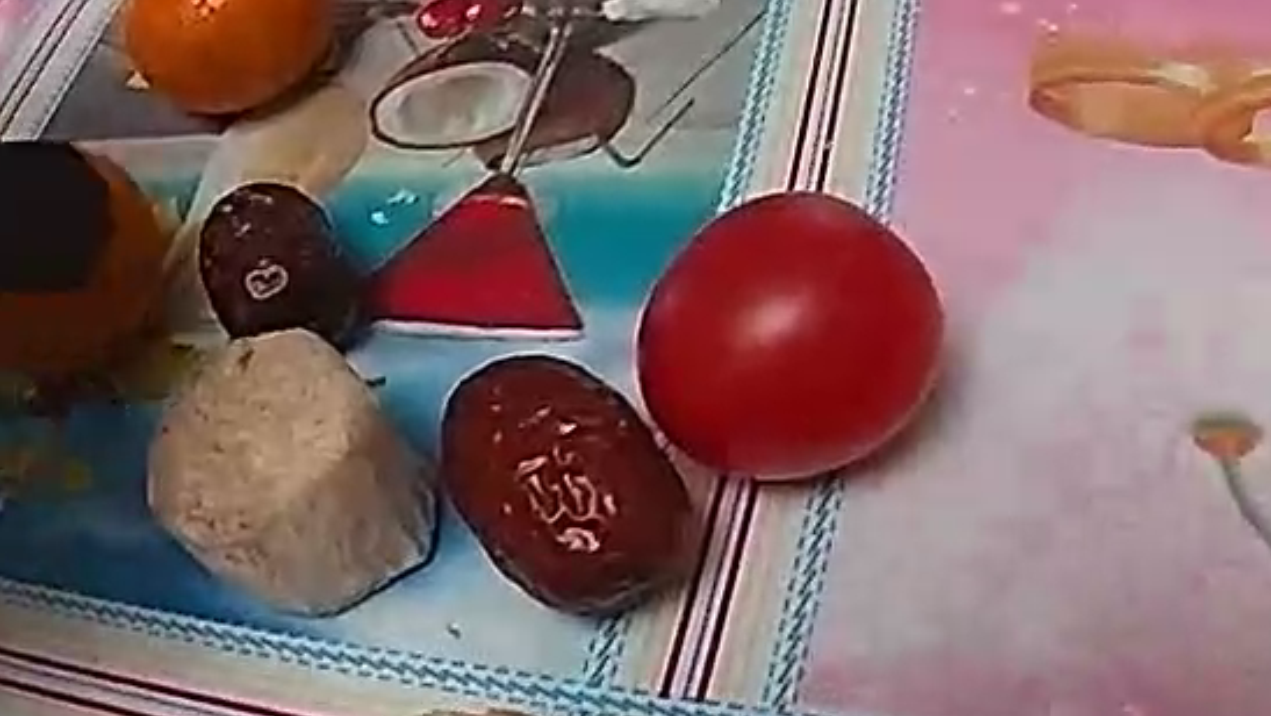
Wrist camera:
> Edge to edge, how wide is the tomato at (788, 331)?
0.032 m.
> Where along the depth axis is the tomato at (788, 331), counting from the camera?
0.139 m.
